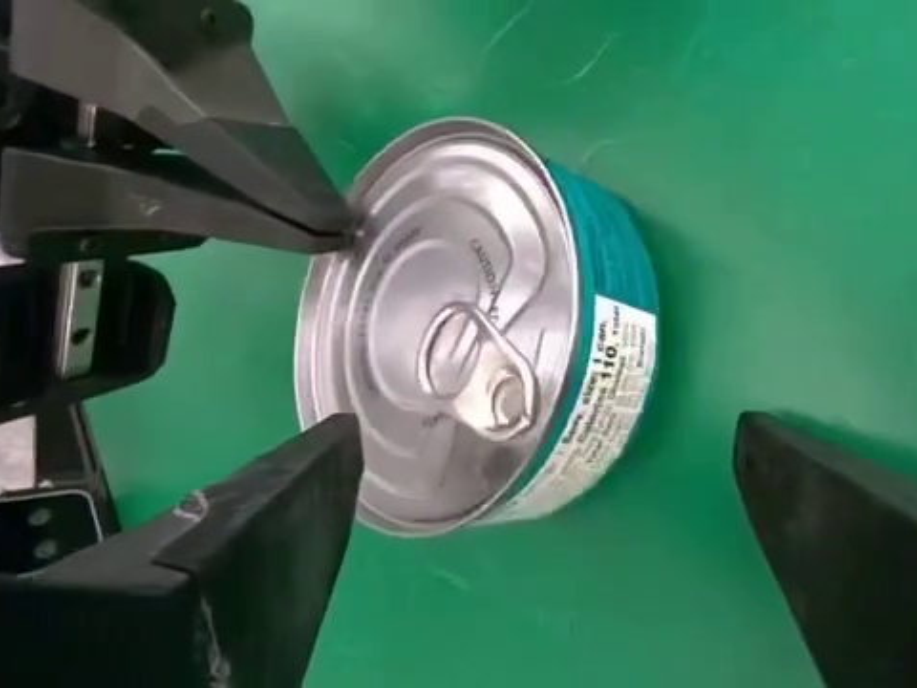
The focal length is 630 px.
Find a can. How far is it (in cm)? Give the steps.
Pixel: (478, 337)
Edges: (376, 527), (566, 171)
Apparent size = sqrt((566 - 376)**2 + (527 - 171)**2) = 404 px
Physical size ~ 8.1 cm
Depth = focal length * physical size / apparent size = 630 * 8.1 / 404 = 12.6 cm
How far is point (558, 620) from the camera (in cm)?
13.7
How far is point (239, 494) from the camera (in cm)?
7.4
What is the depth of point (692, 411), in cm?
12.4
